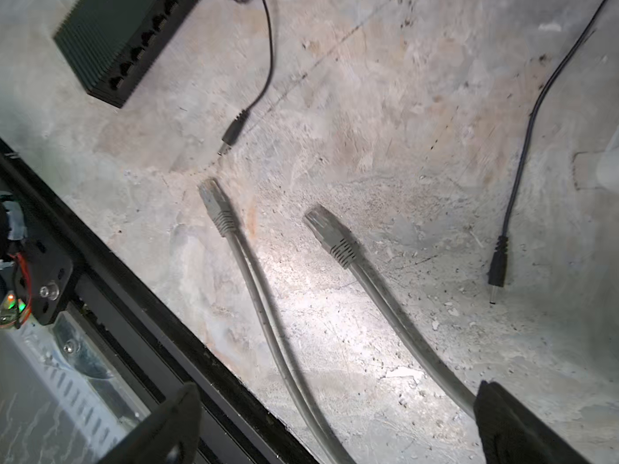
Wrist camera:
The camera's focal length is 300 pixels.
1. What's the straight distance from the black switch at (135, 28) over to the spot at pixel (591, 195)? Round it. Don't use digits.
Thirty-two centimetres
2. The black switch at (135, 28) — depth? Round it. Don't use digits.
Twenty-four centimetres
3. The spot at pixel (32, 37) vs the spot at pixel (591, 195), which is nearer the lens?
The spot at pixel (591, 195)
4. I need to know if the spot at pixel (523, 228) is closer than 10 centimetres to the camera. Write 1 for yes and 0 for no.
0
